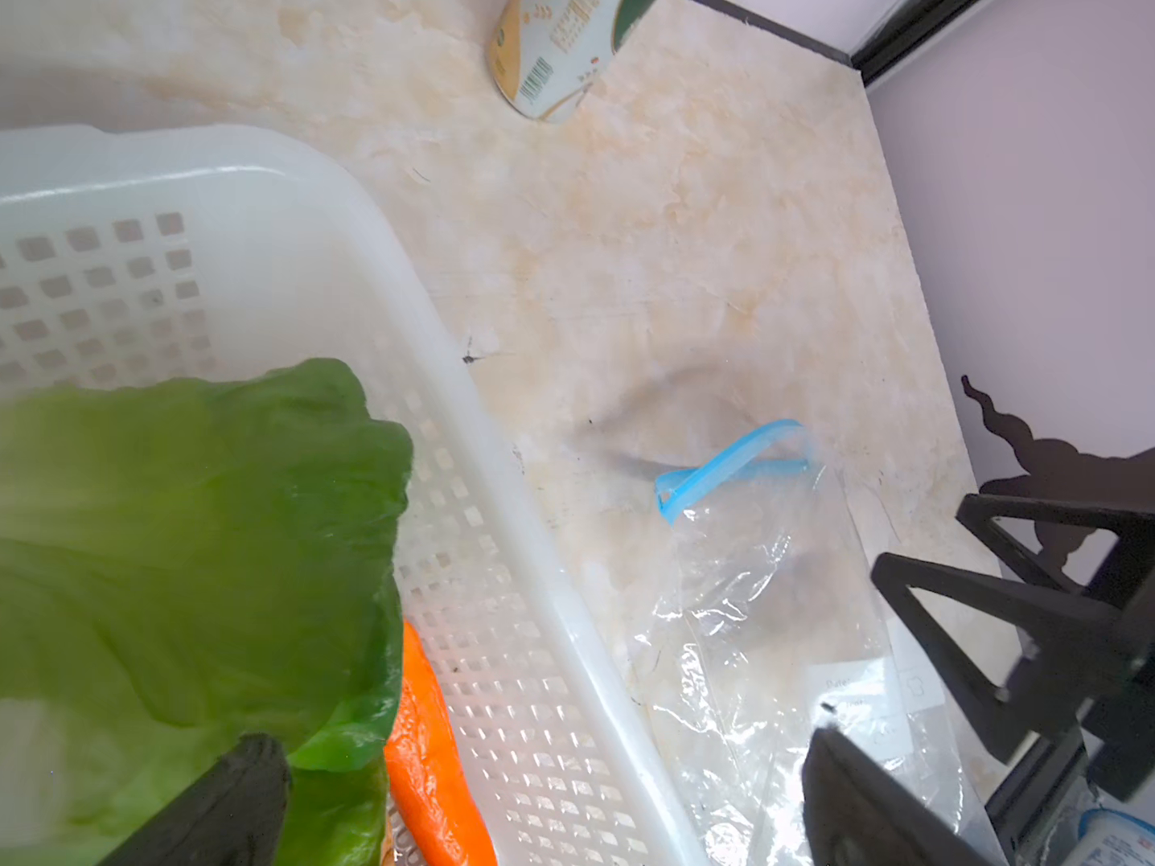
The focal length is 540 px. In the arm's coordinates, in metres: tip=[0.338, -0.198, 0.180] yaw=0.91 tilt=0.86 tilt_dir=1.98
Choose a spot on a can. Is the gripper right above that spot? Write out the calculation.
Can: at (553, 44)
Going straight down, the gripper lands at: (345, 675)
Gap right in the image ≈ 0.072 m
Gap up in the image ≈ 0.307 m
Image right, in the arm's axes = (cos(yaw), sin(yaw)) = (cos(0.91), sin(0.91)) = (0.614, 0.790)
Image up, in the arm's axes = (-sin(yaw), cos(yaw)) = (-0.790, 0.614)
Move = gap right × image right + gap up × image up = 0.072 × (0.614, 0.790) + 0.307 × (-0.790, 0.614) = (-0.198, 0.245) m
Goal = tip + move = (0.338, -0.198) + (-0.198, 0.245) = (0.140, 0.047) m
Length of the move = √((-0.198)² + 0.245²) = 0.315 m
Lined up (within 0.02 m)? 0.315 ≥ 0.02, so no
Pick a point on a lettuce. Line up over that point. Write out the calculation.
Lettuce: at (71, 584)
Going straight down, the gripper lands at: (345, 675)
Gap right in the image ≈ -0.080 m
Gap up in the image ≈ 0.031 m
Image right, in the arm's axes = (cos(yaw), sin(yaw)) = (cos(0.91), sin(0.91)) = (0.614, 0.790)
Image up, in the arm's axes = (-sin(yaw), cos(yaw)) = (-0.790, 0.614)
Move = gap right × image right + gap up × image up = -0.080 × (0.614, 0.790) + 0.031 × (-0.790, 0.614) = (-0.074, -0.044) m
Goal = tip + move = (0.338, -0.198) + (-0.074, -0.044) = (0.264, -0.242) m
Length of the move = √((-0.074)² + (-0.044)²) = 0.086 m
Lined up to begin with (within 0.02 m)? 0.086 ≥ 0.02, so no
